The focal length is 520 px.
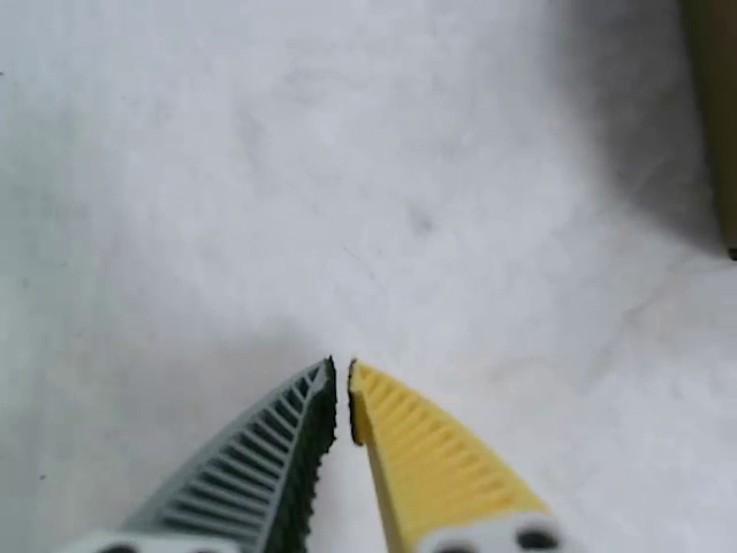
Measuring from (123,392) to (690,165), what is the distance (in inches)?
8.07

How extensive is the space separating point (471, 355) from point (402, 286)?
0.032 metres

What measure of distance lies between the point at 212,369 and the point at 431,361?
0.074 metres

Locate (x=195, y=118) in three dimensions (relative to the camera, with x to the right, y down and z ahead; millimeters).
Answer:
(-63, -57, 187)

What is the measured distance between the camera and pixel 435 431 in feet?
0.358

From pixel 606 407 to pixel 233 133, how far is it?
15.6cm

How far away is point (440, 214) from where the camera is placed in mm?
175

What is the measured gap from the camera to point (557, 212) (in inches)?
6.81

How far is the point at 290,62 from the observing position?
0.617ft

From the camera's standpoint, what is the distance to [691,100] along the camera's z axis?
0.580 ft

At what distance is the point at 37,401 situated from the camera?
0.179 meters

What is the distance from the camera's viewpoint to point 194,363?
0.174m

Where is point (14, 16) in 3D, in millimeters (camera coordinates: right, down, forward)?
(-138, -101, 200)

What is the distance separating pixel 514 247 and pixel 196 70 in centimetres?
13.0

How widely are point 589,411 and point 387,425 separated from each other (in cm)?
8.7

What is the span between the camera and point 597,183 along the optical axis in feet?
0.570

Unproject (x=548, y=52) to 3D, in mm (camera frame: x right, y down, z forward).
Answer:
(62, -79, 183)

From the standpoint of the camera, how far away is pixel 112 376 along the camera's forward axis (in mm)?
179
